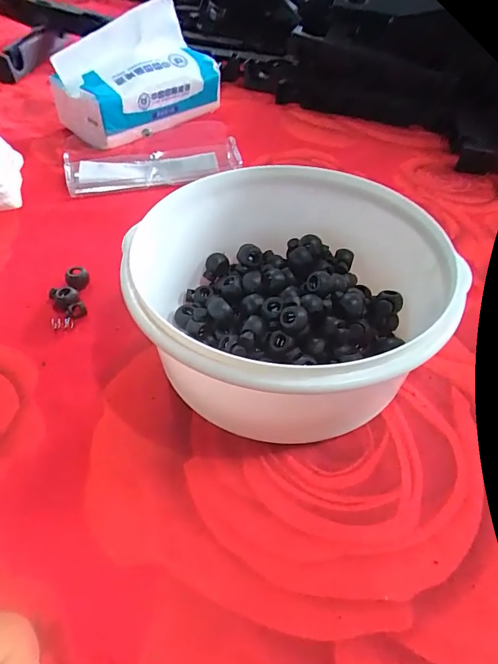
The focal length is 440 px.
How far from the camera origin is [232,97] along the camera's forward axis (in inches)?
20.70

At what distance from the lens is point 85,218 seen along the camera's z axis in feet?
1.193

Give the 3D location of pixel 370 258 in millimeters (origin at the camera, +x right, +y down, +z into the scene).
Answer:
(76, -46, 271)

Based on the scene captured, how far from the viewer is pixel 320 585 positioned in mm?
183

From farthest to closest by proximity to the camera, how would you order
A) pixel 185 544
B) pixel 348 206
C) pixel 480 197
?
pixel 480 197
pixel 348 206
pixel 185 544

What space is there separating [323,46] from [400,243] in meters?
0.381

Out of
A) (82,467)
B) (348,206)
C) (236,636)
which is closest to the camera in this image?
(236,636)

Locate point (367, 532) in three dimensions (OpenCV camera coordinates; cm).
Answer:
(5.4, 9.1, 19.7)

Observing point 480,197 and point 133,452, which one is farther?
point 480,197

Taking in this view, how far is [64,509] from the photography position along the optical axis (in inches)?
8.09

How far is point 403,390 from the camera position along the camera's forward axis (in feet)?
0.798

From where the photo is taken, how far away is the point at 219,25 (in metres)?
0.646

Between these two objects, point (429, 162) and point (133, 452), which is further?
point (429, 162)

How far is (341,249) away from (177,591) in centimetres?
20.9

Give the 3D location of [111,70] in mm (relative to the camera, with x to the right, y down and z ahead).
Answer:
(-131, -249, 414)

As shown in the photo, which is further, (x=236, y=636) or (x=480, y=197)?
(x=480, y=197)

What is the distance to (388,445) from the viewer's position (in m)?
0.226

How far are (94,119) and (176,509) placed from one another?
0.383 meters

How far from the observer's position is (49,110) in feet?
1.602

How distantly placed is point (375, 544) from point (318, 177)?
0.658ft

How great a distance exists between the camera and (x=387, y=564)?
0.188 metres

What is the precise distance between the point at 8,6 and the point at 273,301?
0.714 metres

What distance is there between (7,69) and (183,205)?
18.72 inches
